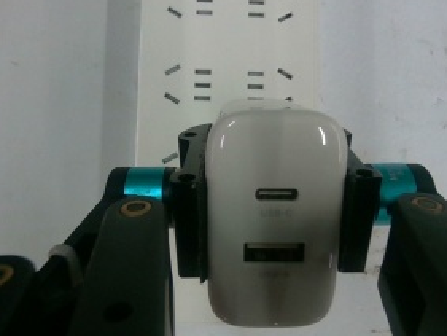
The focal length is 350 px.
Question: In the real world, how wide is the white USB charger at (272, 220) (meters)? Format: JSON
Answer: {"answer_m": 0.033}

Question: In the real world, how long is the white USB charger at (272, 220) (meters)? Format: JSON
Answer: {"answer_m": 0.058}

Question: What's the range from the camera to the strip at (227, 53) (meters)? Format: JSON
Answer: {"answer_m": 0.166}

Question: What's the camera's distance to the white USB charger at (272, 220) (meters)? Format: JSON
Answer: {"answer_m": 0.087}

